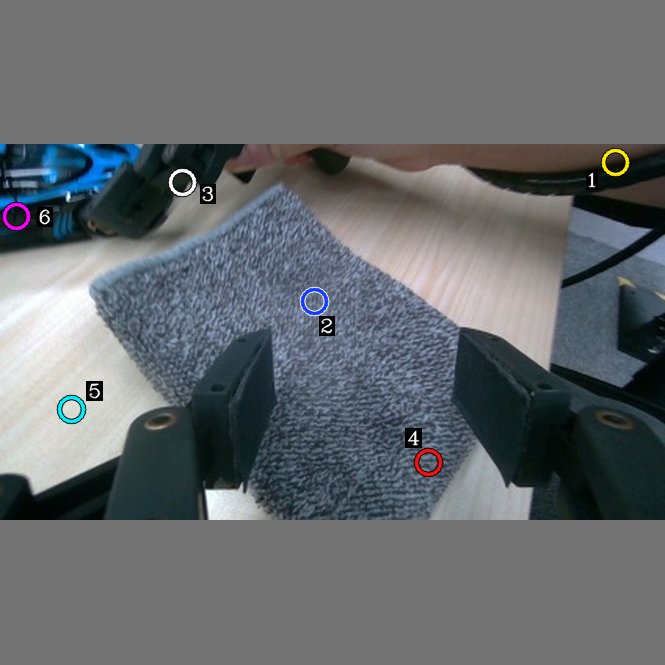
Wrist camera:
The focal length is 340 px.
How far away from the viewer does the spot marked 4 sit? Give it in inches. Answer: 4.7
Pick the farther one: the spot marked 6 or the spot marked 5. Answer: spot marked 6
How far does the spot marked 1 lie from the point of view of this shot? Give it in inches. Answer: 6.9
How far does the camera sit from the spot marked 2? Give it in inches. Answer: 6.6
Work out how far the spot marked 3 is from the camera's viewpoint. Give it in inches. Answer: 5.9
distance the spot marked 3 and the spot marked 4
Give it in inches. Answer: 6.0
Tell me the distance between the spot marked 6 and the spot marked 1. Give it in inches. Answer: 11.5
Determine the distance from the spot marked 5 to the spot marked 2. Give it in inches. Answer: 4.3
